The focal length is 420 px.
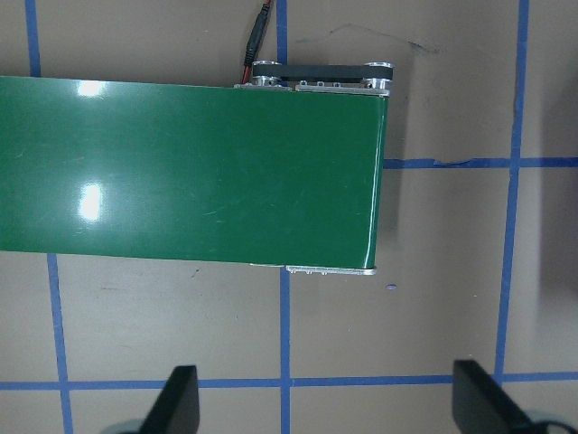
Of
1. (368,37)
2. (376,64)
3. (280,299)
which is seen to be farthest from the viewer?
(280,299)

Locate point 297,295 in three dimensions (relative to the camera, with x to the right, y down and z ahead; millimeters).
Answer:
(3, 86, 444)

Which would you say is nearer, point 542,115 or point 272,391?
point 542,115

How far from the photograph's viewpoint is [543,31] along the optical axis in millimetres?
407

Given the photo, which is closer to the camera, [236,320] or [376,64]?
[376,64]

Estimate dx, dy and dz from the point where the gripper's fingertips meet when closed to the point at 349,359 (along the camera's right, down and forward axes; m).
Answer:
(0.049, 0.099, 0.297)

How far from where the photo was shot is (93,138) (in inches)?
13.81

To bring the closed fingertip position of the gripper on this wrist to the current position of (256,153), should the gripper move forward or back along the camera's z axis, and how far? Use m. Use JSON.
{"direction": "forward", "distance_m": 0.194}

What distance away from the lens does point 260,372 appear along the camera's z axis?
1.500 ft

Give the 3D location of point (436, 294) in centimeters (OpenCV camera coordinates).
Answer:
(15.2, 8.6, 44.7)

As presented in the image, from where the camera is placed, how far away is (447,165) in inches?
16.76

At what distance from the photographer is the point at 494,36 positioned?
1.335 feet

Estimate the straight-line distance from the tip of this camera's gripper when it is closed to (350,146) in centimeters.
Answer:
23.0

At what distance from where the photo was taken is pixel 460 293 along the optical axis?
17.59 inches

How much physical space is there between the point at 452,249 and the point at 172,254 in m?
0.28

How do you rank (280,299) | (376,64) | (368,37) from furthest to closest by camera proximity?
(280,299) → (368,37) → (376,64)

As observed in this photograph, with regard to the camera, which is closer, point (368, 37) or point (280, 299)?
point (368, 37)

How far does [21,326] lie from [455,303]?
1.533 ft

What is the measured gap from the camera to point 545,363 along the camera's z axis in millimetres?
461

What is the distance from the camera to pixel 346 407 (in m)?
0.47

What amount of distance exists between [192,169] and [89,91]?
0.10 metres

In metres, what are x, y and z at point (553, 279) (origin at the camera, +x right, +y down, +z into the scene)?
(0.277, 0.070, 0.446)

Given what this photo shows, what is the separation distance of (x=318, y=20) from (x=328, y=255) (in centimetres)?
22.6

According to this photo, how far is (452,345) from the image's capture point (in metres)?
0.46

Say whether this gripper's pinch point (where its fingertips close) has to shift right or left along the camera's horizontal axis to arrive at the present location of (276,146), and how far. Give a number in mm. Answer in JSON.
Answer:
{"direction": "left", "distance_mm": 26}

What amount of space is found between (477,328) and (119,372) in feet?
1.29

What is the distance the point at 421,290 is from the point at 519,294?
0.11 metres
